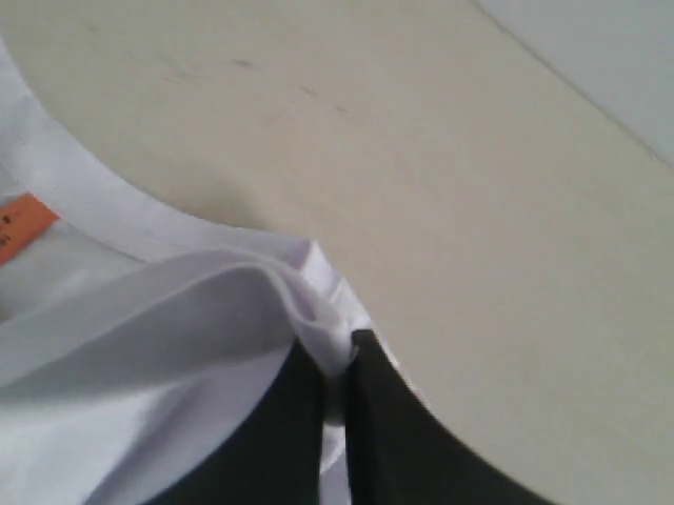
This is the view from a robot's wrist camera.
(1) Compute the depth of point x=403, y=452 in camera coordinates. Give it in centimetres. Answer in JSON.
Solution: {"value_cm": 7.1}
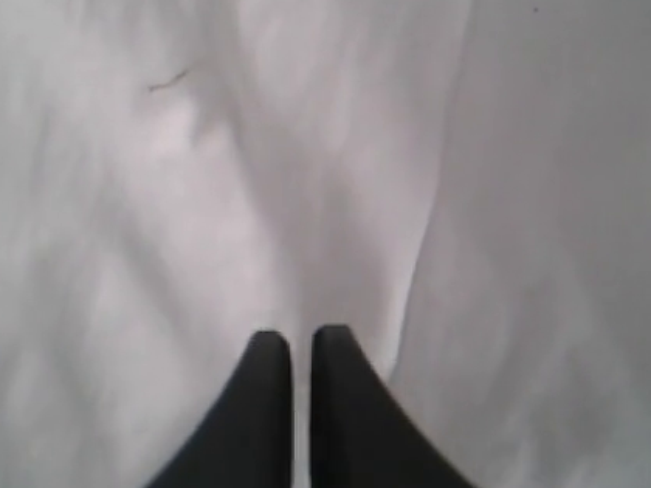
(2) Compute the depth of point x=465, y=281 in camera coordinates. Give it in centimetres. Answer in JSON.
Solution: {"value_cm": 20.2}
